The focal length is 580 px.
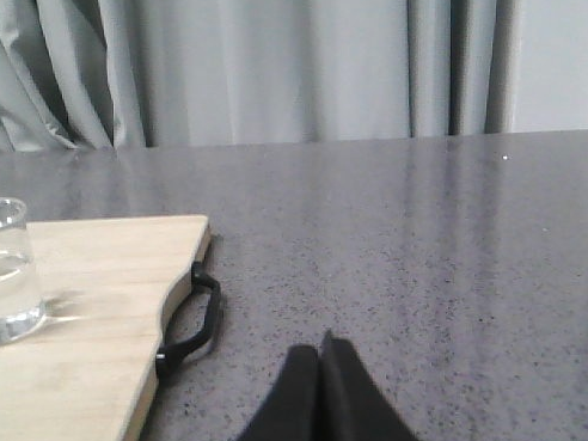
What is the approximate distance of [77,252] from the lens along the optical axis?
0.40 metres

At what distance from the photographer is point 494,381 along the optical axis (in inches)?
10.79

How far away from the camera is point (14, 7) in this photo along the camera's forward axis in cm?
69.9

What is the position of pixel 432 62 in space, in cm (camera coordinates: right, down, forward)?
(17.3, -19.7, 72.7)

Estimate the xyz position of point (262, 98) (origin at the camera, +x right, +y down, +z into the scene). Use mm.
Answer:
(-40, -156, 753)

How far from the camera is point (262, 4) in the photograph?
71.3 centimetres

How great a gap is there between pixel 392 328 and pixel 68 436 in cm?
17.1

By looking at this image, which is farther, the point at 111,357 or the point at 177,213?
the point at 177,213

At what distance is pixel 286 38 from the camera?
73.3cm

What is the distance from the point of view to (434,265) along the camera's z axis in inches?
15.55

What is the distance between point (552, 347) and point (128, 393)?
209 mm

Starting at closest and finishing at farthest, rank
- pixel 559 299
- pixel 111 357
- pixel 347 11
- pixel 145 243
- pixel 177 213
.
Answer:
pixel 111 357 < pixel 559 299 < pixel 145 243 < pixel 177 213 < pixel 347 11

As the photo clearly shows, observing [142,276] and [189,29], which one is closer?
[142,276]

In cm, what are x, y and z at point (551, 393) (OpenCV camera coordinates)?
(11.8, 7.9, 26.4)

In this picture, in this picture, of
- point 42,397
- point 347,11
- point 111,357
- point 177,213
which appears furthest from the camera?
point 347,11

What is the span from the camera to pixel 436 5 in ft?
2.31

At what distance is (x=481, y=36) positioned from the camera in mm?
721

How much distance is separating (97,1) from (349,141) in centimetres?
34.8

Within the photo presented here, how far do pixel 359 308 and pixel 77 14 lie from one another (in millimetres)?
556

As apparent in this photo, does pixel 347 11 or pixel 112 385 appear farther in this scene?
pixel 347 11

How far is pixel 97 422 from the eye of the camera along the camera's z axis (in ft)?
0.77

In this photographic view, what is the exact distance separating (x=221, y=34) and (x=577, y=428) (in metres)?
0.61
